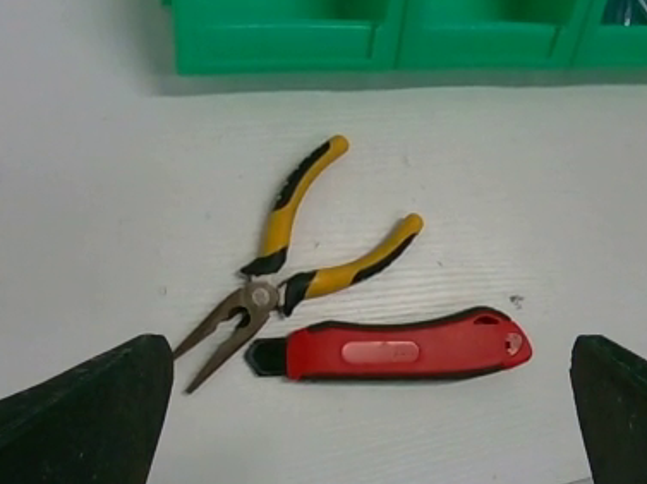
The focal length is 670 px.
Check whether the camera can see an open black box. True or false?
False
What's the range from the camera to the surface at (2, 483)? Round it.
~9 cm
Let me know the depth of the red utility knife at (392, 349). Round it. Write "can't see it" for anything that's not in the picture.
~35 cm
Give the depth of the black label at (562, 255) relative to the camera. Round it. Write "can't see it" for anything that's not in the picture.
can't see it
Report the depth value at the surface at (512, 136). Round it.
~43 cm
